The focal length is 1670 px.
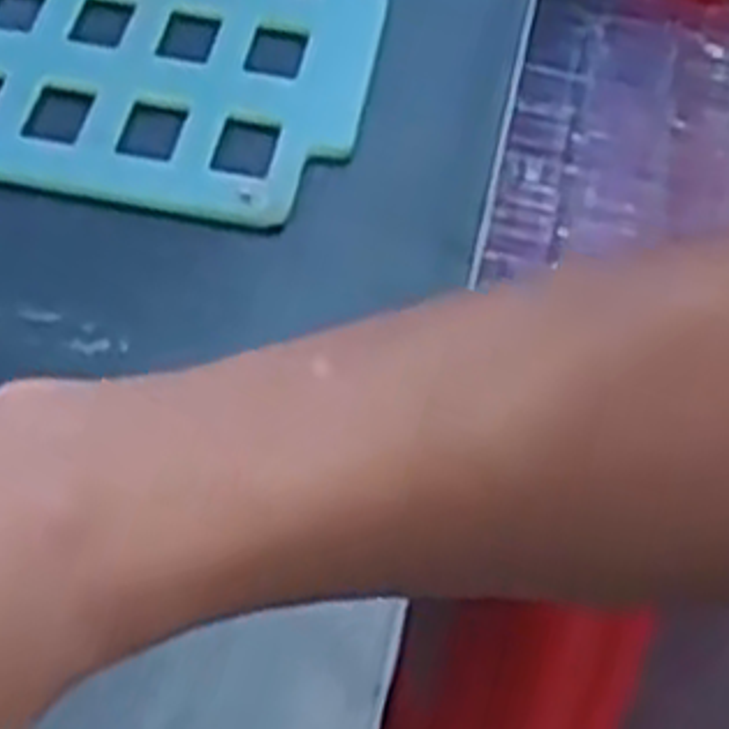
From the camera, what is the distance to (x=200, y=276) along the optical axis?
1.691ft

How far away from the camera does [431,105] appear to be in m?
0.58

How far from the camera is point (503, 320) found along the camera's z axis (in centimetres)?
33.6

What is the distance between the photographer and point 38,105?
559 mm

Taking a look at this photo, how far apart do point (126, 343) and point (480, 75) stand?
180mm

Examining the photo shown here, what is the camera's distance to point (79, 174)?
52.8cm

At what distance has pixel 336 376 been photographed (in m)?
0.33

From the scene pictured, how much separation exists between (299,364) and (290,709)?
0.400ft

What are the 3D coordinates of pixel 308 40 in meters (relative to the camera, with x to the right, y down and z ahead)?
(-0.020, -0.117, 0.596)

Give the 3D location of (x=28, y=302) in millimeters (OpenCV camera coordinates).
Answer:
(-100, -19, 495)

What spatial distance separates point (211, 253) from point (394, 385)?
8.23 inches

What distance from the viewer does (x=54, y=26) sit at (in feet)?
1.91

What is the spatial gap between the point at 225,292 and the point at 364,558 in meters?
0.21

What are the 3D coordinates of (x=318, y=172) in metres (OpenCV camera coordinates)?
(-0.015, -0.064, 0.554)

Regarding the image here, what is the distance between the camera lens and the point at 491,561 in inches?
13.09

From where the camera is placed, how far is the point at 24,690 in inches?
11.51
